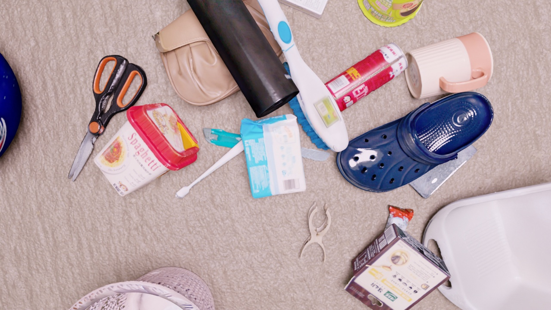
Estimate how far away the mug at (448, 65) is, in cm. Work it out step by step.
Endpoints: (405, 78), (492, 54)
Real size ≈ 13.9 cm
Size in pixels = √((492 - 405)² + (78 - 54)²) = 90 px
Focal length ≈ 390 px
Depth = focal length · real size / size in pixels = 390 · 13.9 / 90 = 60.2 cm
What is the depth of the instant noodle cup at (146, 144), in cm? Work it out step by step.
Endpoints: (105, 177), (181, 119)
Real size ≈ 15.1 cm
Size in pixels = √((181 - 105)² + (177 - 119)²) = 96 px
Depth = focal length · real size / size in pixels = 390 · 15.1 / 96 = 61.3 cm
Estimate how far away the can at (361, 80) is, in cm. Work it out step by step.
Endpoints: (333, 96), (403, 52)
Real size ≈ 13.4 cm
Size in pixels = √((403 - 333)² + (96 - 52)²) = 83 px
Depth = focal length · real size / size in pixels = 390 · 13.4 / 83 = 63.0 cm
